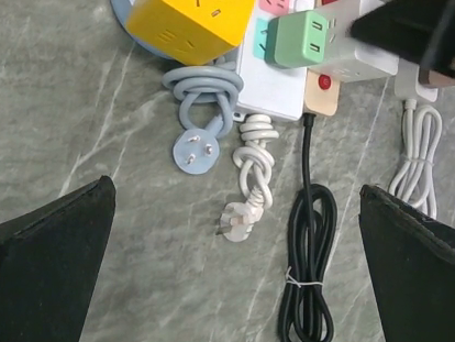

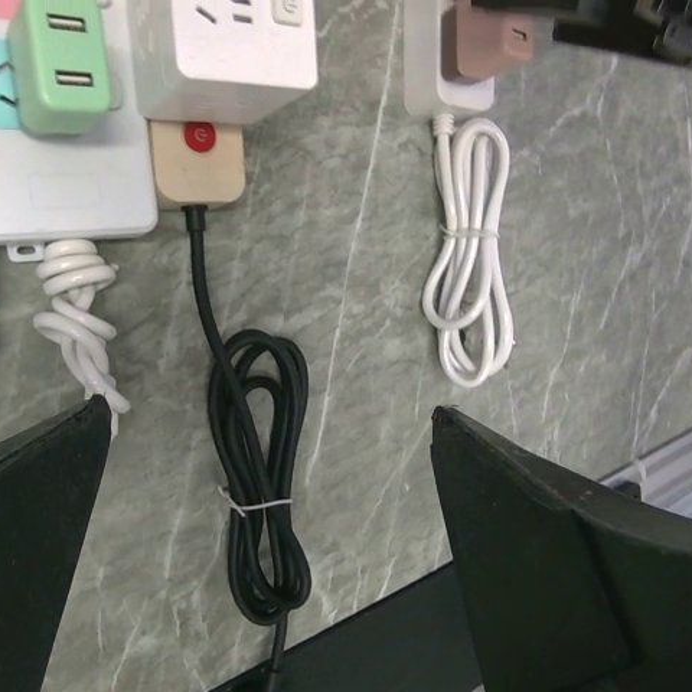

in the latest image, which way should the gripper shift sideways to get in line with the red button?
left
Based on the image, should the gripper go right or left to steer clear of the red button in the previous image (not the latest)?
left
